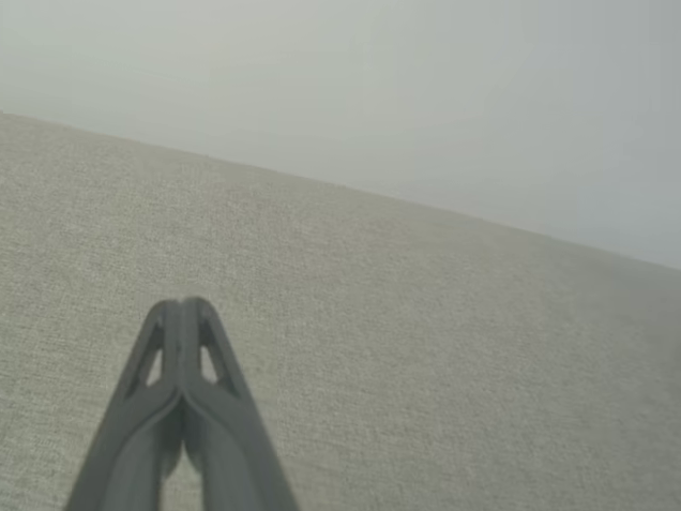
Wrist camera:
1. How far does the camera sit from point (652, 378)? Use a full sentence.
From where the picture was taken, point (652, 378) is about 387 millimetres away.
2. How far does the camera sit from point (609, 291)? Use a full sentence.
From where the picture was taken, point (609, 291) is about 485 millimetres away.
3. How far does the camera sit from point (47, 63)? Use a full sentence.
From where the picture was taken, point (47, 63) is about 588 millimetres away.
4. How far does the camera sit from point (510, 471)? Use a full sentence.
From where the picture was taken, point (510, 471) is about 271 millimetres away.
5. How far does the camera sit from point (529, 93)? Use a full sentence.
From where the picture was taken, point (529, 93) is about 700 millimetres away.
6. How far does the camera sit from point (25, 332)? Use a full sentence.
From where the picture was taken, point (25, 332) is about 222 millimetres away.
